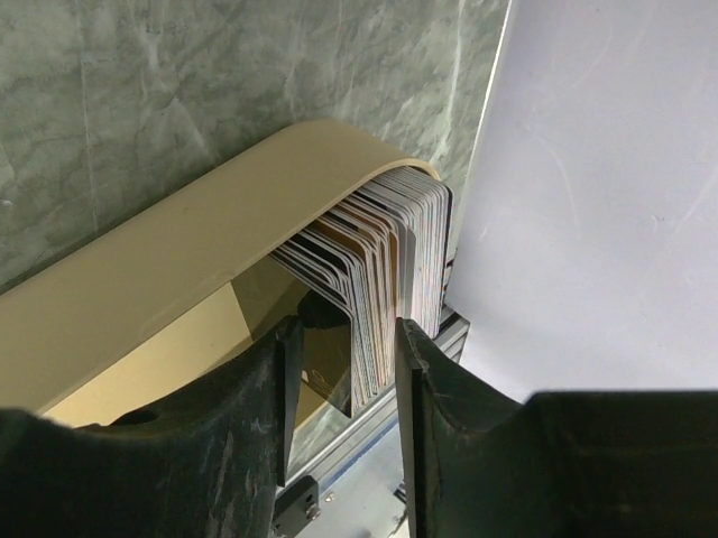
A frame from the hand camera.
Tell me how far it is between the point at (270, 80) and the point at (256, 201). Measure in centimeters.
4.4
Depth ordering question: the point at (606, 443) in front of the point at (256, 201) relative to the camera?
Yes
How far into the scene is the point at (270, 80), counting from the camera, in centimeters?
14.9
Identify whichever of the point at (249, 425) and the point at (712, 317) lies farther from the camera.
point at (712, 317)
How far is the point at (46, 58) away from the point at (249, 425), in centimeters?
8.9
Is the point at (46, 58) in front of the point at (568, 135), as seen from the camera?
Yes
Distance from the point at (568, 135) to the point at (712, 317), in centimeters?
13.8
